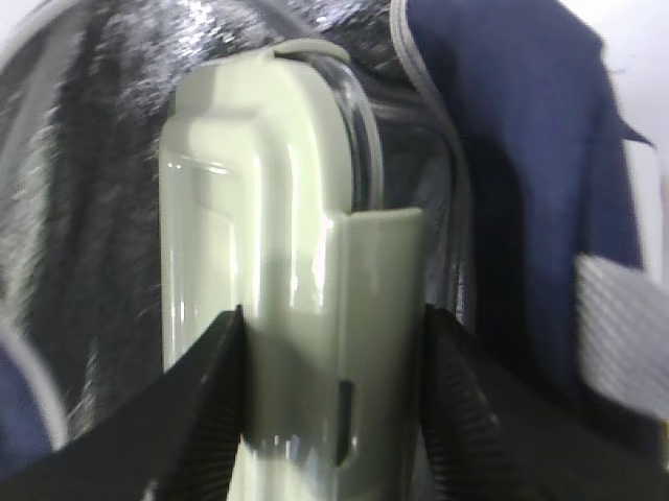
Looking through the camera, the point at 363,332 is about 9.7 cm away.
The distance between the lens and the point at 236,199 is 11.4 cm.
Between the point at 200,253 and the point at 286,146, the one closer to the camera is the point at 286,146.
From where the picture was taken, the point at 291,76 is about 10.2 cm away.
Along the camera's viewing axis, the point at 580,434 is 7.0 cm out.
The point at 192,471 sits 7.3 cm from the camera.
Measured in 3D, the distance from the point at 200,253 to the point at 192,471 is 7.0 cm.
Taking depth into account, the point at 291,76 and the point at 236,199 are 3.0 cm apart.
